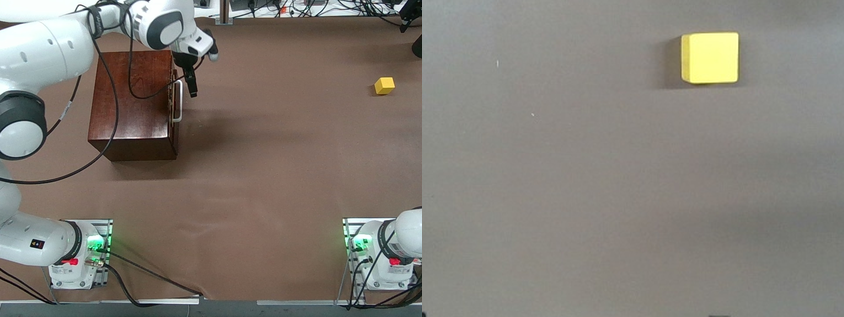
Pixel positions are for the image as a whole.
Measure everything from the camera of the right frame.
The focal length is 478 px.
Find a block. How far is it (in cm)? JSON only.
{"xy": [711, 58], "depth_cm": 47.9}
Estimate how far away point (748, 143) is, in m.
0.555
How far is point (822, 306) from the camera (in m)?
0.605
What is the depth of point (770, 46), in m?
0.530
